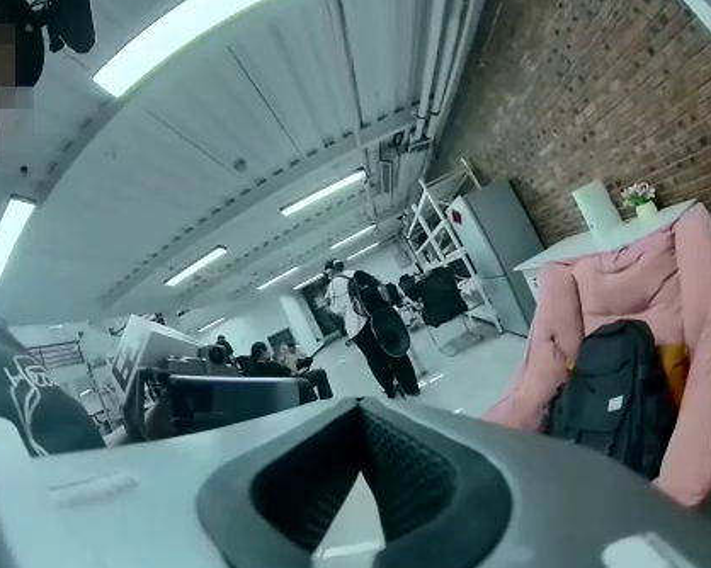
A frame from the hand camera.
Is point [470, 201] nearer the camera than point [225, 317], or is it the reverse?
point [470, 201]
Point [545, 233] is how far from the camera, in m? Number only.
2.04
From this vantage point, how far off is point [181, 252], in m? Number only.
3.06
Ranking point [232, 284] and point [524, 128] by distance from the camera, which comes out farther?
point [232, 284]
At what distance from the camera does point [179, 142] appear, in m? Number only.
1.71
